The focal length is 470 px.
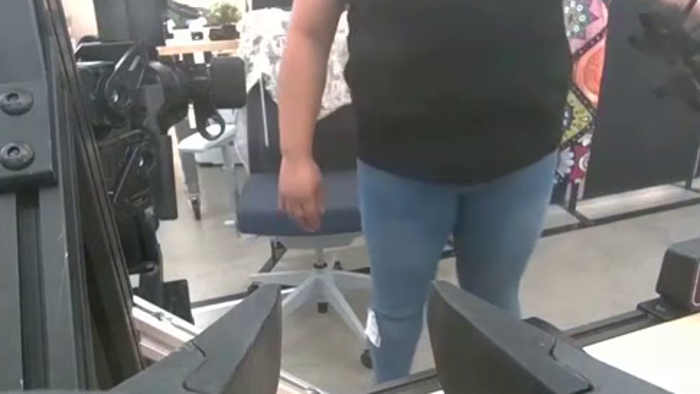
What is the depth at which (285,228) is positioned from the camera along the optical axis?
1315 mm

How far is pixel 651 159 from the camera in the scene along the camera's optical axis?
7.916 feet

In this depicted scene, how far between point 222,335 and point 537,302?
70.45 inches

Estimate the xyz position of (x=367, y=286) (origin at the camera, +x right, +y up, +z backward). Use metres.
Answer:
(0.058, -0.323, -1.684)

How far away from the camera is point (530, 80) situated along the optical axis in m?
0.739

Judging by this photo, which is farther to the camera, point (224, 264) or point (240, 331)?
point (224, 264)

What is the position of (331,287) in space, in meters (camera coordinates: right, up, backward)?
(-0.068, -0.311, -1.591)

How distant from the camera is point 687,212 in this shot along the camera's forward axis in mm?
2400

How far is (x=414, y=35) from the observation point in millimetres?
706

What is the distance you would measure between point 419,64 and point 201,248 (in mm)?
1673

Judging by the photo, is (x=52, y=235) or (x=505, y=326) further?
(x=52, y=235)

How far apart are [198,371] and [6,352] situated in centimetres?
11.6

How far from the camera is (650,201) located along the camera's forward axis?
2.499m

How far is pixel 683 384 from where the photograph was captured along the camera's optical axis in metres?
0.316

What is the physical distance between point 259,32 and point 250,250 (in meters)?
1.032

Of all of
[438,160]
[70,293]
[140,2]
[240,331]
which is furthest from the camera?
[438,160]

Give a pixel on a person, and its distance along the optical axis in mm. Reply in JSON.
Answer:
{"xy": [455, 127], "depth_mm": 757}

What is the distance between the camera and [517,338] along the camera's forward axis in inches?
3.01

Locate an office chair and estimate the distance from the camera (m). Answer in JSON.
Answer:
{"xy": [342, 220], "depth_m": 1.330}
